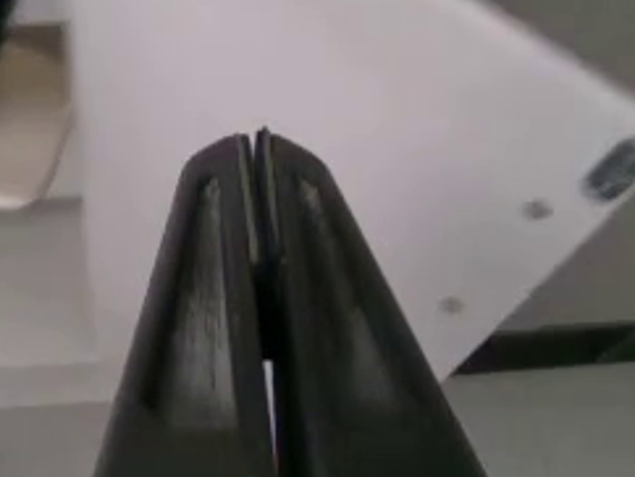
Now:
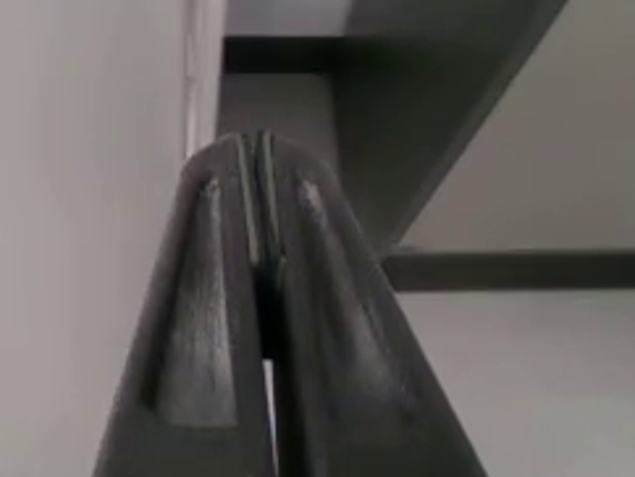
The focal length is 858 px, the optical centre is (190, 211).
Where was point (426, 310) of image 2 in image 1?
hidden
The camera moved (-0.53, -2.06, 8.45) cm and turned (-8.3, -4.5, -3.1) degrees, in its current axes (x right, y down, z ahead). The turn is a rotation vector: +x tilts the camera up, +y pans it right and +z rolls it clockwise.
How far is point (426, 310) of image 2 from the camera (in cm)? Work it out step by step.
In image 1: hidden, so can't triangulate
Estimated depth ≈ 103.5 cm
